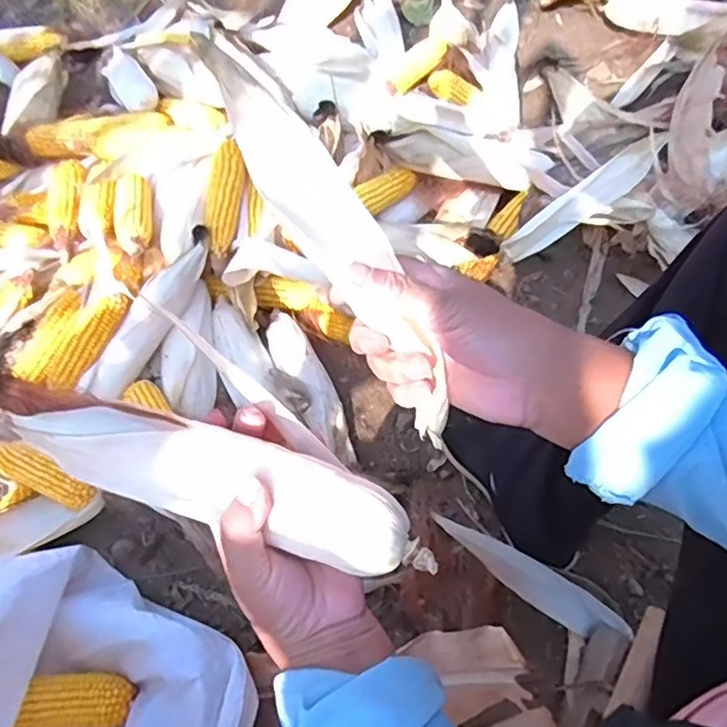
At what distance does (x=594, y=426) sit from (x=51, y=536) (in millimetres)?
589

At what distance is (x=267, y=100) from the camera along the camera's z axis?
0.34 m

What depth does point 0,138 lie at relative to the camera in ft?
2.98

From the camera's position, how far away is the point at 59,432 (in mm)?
337

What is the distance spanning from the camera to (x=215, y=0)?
1.20 m

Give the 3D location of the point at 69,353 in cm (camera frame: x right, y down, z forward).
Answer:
(-35.0, -1.2, 73.8)

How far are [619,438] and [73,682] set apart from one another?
585mm

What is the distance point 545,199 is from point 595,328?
0.19 m

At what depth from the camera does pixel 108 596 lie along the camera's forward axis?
0.62 meters

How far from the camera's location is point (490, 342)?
0.32 meters

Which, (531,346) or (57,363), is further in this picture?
(57,363)

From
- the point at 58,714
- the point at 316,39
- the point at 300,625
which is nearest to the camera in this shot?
the point at 300,625

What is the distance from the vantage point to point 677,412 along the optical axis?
0.30 m

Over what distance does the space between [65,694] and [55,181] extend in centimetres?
66.0

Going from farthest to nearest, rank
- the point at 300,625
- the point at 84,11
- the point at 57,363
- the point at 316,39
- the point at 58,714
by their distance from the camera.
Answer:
the point at 84,11
the point at 316,39
the point at 57,363
the point at 58,714
the point at 300,625

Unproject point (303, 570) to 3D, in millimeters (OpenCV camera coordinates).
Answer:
(-34, 116, 348)

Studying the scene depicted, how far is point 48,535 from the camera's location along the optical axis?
26.05 inches

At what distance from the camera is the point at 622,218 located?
2.644 feet

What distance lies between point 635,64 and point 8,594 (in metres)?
1.17

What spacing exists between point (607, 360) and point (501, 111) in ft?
2.50

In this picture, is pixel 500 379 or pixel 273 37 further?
pixel 273 37

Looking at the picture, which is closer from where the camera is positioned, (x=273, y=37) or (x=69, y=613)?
(x=69, y=613)

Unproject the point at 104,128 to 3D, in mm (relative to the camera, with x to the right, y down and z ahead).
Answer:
(-379, -344, 908)
